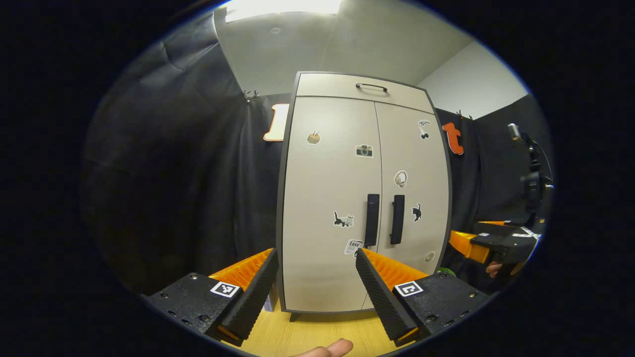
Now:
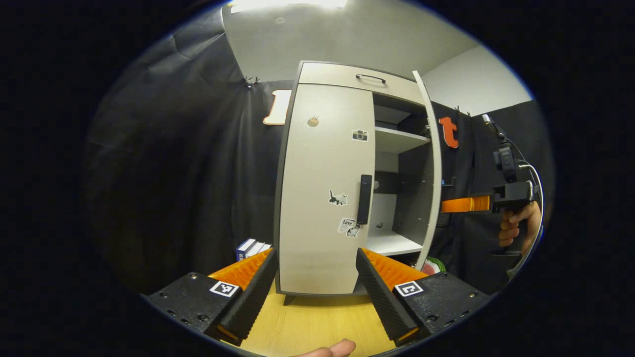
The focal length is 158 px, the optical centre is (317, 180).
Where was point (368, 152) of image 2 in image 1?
[373, 168]
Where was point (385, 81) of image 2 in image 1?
[387, 89]
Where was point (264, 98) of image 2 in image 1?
[264, 113]
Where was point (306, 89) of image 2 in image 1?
[304, 102]
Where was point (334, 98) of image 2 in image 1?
[334, 111]
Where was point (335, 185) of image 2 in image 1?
[339, 205]
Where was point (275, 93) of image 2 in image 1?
[274, 107]
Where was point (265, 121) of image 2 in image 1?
[265, 137]
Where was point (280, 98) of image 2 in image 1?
[279, 113]
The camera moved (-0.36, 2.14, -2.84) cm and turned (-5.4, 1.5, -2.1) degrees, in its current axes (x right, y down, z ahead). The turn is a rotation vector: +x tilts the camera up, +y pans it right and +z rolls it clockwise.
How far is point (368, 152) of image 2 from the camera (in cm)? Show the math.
Match in image 1: (373, 168)
Lens distortion: small
Corrected for the turn = (373, 168) rotated by (5.4, -1.5, 2.1) degrees = (370, 155)
Parallax in y = 155 - 152 = 3 px, too small to triangulate
Estimated depth ≈ 42.5 cm
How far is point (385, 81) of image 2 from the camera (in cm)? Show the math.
Match in image 1: (387, 89)
Lens distortion: too large to triangulate
Estimated depth ≈ 44.5 cm
